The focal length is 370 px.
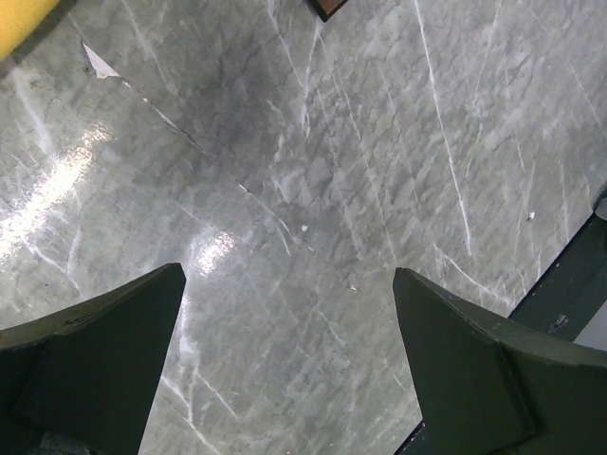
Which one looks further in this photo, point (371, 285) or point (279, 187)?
point (371, 285)

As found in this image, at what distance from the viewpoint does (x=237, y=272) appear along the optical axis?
0.876ft

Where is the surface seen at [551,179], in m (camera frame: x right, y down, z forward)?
(0.247, -0.050, 0.364)

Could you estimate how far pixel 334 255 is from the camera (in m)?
0.29

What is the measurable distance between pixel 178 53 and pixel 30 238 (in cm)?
13.8

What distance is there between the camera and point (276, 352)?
29.7 centimetres

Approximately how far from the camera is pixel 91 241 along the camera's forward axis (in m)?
0.23

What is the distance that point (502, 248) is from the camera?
14.32 inches

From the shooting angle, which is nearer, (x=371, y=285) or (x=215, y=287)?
(x=215, y=287)

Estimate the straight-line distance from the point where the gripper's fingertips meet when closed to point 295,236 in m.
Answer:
0.13

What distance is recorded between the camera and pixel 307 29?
241mm

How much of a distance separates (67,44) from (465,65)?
0.27 meters

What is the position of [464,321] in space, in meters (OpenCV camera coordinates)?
(0.039, 0.022, 0.088)

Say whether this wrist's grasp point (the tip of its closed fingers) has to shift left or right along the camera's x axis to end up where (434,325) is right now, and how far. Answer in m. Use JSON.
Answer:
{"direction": "right", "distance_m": 0.043}

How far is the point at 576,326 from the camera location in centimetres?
44.2

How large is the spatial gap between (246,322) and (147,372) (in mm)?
165

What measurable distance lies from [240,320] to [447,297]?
19.8 cm

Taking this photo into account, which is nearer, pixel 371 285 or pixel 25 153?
pixel 25 153

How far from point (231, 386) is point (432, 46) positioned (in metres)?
0.30

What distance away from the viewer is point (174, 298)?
0.14m

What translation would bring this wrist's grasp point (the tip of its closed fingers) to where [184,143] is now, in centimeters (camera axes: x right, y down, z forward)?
(-6.8, -7.2, 8.2)

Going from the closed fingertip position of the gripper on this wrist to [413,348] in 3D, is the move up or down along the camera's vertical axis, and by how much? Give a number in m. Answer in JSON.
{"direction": "down", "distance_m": 0.022}

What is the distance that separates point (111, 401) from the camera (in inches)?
3.75

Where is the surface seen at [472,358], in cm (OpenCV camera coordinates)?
(3.7, 2.8, 8.0)

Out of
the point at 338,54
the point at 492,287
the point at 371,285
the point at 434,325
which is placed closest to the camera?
the point at 434,325

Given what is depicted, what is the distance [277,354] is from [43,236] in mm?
183

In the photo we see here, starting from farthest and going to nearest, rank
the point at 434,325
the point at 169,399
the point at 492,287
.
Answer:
1. the point at 492,287
2. the point at 169,399
3. the point at 434,325
